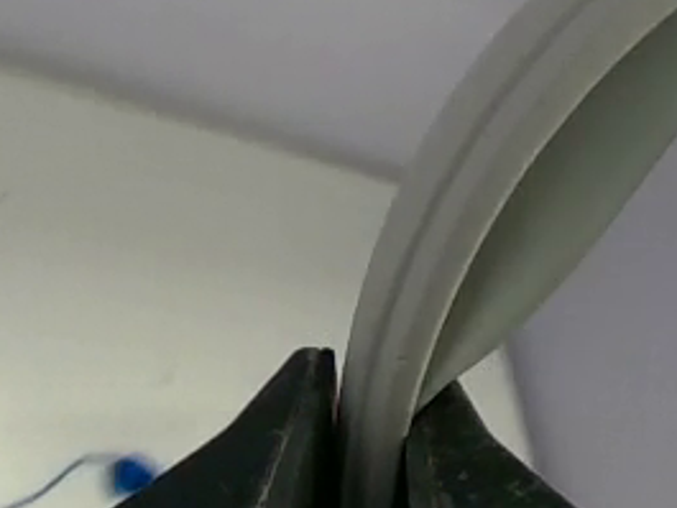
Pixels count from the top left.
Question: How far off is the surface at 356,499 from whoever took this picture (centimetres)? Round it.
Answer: 11 cm

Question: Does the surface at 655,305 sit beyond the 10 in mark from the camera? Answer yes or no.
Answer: yes

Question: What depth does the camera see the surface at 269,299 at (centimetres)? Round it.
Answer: 74 cm

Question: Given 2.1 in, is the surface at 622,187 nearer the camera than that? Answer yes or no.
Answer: no

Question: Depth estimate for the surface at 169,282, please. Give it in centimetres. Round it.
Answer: 66 cm

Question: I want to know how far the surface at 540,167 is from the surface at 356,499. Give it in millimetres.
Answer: 44 mm

